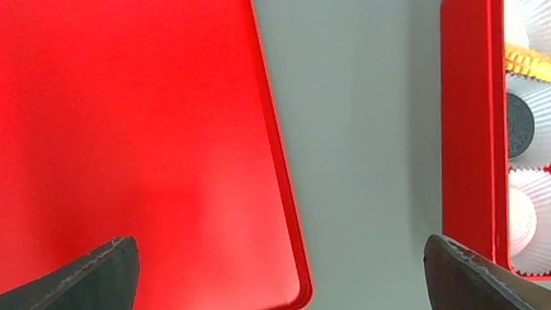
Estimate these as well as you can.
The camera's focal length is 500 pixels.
Along the gripper's forward direction, how far do the fingertips have left to the red box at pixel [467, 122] (centimetres)? Leave out the unit.
15.5
How far off are the gripper fingertips from the flat red lid (centimetres)? Leave out the unit.
19.3
Does the red box lie on the left-hand or right-hand side of the gripper?
right
